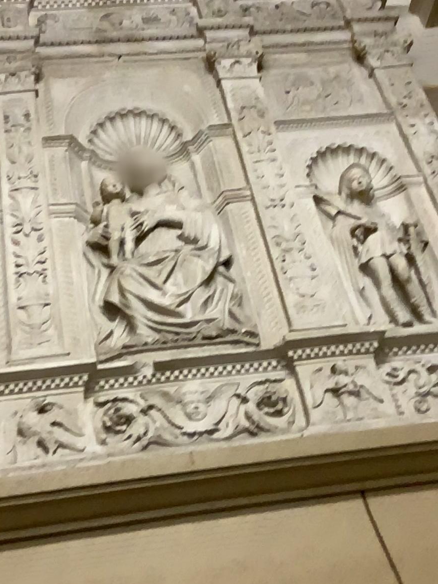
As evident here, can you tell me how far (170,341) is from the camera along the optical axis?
218 cm

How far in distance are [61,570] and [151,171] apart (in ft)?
4.40

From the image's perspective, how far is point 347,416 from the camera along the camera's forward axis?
205cm

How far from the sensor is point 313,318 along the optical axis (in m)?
2.29

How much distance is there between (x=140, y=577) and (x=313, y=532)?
41 centimetres

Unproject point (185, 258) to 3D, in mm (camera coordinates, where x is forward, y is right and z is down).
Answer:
(2376, -100, -99)

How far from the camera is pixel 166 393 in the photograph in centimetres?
206

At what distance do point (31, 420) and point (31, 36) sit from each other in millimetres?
1597

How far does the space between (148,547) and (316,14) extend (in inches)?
86.7

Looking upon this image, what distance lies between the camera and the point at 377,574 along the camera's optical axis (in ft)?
5.95

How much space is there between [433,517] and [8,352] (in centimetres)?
115

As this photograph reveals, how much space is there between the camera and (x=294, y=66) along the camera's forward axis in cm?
301

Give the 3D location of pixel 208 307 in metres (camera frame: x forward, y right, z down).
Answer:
(2.27, -0.03, 0.04)

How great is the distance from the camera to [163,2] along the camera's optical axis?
309 centimetres

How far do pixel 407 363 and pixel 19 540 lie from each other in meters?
1.12

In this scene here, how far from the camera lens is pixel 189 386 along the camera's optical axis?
2.09m

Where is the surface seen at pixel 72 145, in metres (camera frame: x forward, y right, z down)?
(2.66, -0.49, -0.49)

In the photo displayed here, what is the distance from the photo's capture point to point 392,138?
2804 mm
